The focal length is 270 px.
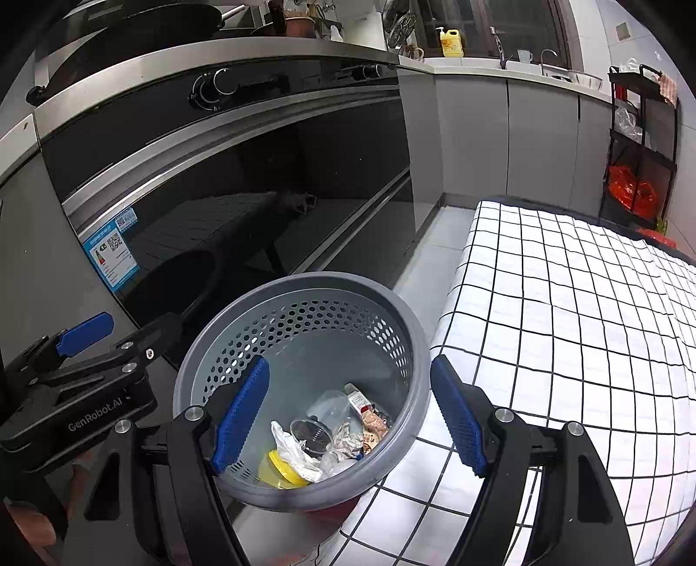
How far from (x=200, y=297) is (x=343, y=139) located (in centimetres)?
42.3

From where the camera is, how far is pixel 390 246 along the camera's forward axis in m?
0.835

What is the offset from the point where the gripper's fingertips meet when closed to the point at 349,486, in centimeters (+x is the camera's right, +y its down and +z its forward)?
(-0.1, 9.1, 1.9)

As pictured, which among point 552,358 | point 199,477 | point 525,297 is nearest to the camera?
point 199,477

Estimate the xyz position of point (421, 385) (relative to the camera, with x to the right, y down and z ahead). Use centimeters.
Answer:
(5.6, 6.8, 19.3)

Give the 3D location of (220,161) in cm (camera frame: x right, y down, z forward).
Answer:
(-16.7, -17.7, 28.6)

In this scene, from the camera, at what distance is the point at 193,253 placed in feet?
0.966

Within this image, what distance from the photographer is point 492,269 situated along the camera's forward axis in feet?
1.019

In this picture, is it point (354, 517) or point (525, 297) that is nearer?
point (354, 517)

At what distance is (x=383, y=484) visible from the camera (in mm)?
161

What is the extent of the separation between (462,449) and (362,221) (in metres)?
0.618

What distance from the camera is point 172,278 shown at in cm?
27.4

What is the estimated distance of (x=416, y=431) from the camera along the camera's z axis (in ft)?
0.596

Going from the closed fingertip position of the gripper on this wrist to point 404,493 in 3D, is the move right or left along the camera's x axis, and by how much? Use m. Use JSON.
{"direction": "right", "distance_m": 0.039}

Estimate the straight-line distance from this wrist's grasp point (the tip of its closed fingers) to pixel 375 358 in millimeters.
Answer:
235

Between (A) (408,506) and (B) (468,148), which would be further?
(B) (468,148)

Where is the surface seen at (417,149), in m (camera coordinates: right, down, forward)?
(0.259, -0.557, 0.880)

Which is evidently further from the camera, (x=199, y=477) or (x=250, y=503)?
(x=250, y=503)

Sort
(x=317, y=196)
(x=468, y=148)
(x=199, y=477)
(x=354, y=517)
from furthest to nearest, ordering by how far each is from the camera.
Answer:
1. (x=468, y=148)
2. (x=317, y=196)
3. (x=354, y=517)
4. (x=199, y=477)

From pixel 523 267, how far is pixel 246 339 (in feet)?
1.270

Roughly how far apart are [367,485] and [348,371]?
0.261 m

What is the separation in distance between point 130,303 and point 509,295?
0.437 m

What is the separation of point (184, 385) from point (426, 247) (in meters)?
1.061

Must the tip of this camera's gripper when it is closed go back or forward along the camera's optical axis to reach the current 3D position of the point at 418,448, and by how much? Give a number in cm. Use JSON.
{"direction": "forward", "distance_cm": 4.8}

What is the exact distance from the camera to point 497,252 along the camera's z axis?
0.334 meters

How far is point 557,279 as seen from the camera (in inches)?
10.78

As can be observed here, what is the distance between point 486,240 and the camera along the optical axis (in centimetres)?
35.9
